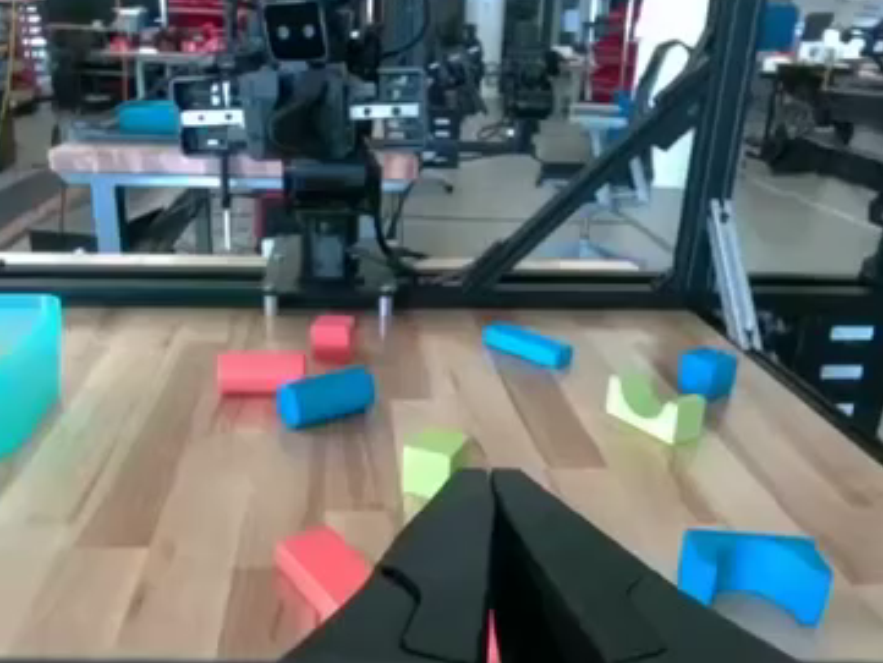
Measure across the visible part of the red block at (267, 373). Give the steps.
Physical size ~ 6.0 cm
Edges: (218, 373), (304, 373)
Apparent size = 304 - 218 = 86 px
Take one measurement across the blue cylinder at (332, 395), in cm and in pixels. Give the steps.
Physical size ~ 6.5 cm
Edges: (280, 409), (373, 386)
Apparent size = sqrt((373 - 280)**2 + (409 - 386)**2) = 96 px
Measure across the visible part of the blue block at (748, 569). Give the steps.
Physical size ~ 6.6 cm
Edges: (680, 556), (829, 585)
Apparent size = sqrt((829 - 680)**2 + (585 - 556)**2) = 152 px
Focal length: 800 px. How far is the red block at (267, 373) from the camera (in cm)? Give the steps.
Distance from the camera = focal length * physical size / apparent size = 800 * 6.0 / 86 = 55.8 cm
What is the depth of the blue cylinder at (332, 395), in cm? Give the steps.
Distance from the camera = focal length * physical size / apparent size = 800 * 6.5 / 96 = 54.2 cm
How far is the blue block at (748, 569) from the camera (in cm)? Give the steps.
Distance from the camera = focal length * physical size / apparent size = 800 * 6.6 / 152 = 34.7 cm
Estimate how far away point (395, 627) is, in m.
0.064
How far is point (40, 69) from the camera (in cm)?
389.4
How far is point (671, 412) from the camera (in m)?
0.517
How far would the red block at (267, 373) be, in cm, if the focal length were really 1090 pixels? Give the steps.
Distance from the camera = focal length * physical size / apparent size = 1090 * 6.0 / 86 = 76.0 cm
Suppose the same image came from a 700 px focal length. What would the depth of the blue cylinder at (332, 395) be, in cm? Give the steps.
Distance from the camera = focal length * physical size / apparent size = 700 * 6.5 / 96 = 47.4 cm
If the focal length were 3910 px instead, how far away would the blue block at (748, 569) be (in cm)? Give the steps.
Distance from the camera = focal length * physical size / apparent size = 3910 * 6.6 / 152 = 169.8 cm
